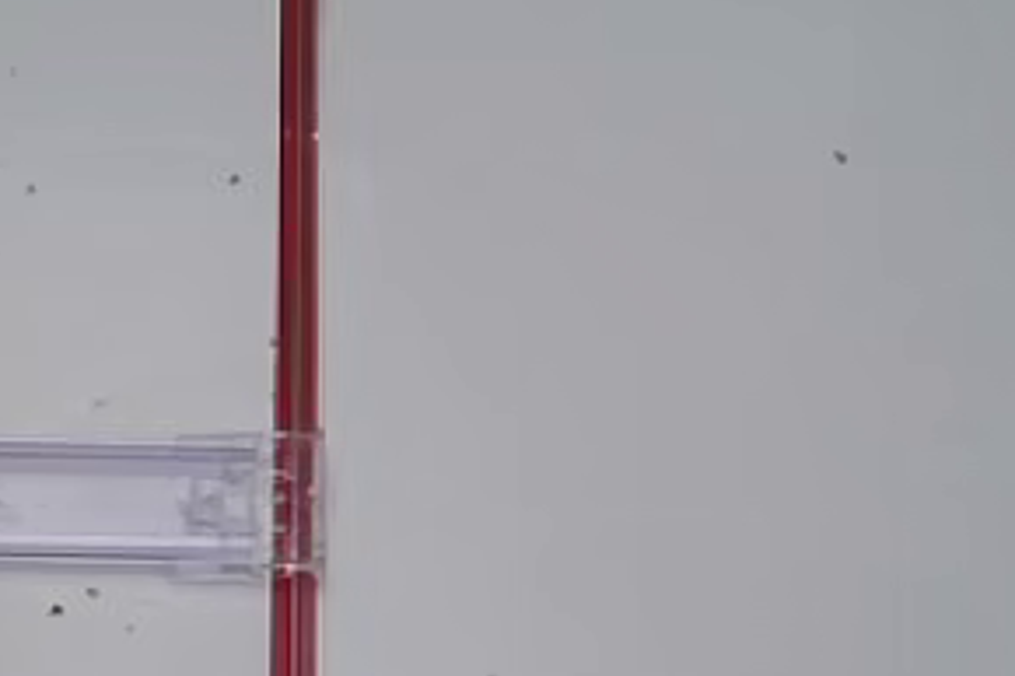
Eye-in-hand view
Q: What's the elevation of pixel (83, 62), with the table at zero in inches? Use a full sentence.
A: Measured up from the table, pixel (83, 62) is at 0.0 inches.
